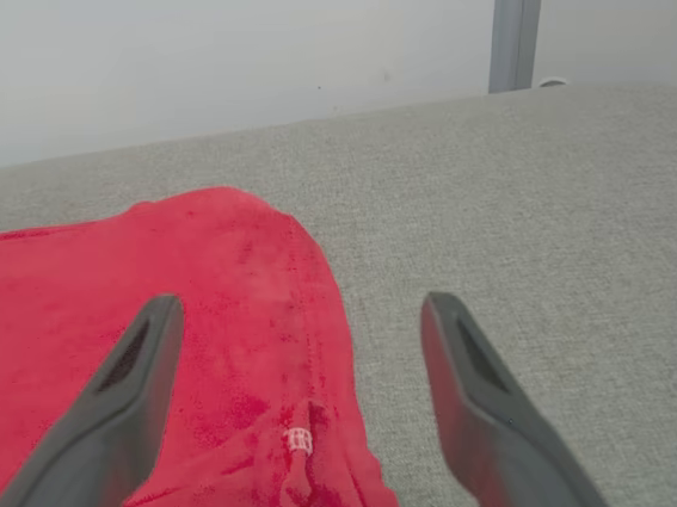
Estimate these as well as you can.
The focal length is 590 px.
the spot at pixel x=605, y=319 depth estimate: 24 centimeters
distance to the spot at pixel x=198, y=100 minus distance to the spot at pixel x=626, y=487: 36 centimeters
the spot at pixel x=466, y=131 vs the spot at pixel x=611, y=327 depth delta: 13 centimeters
the spot at pixel x=627, y=494/the spot at pixel x=170, y=316 farther from lens: the spot at pixel x=627, y=494
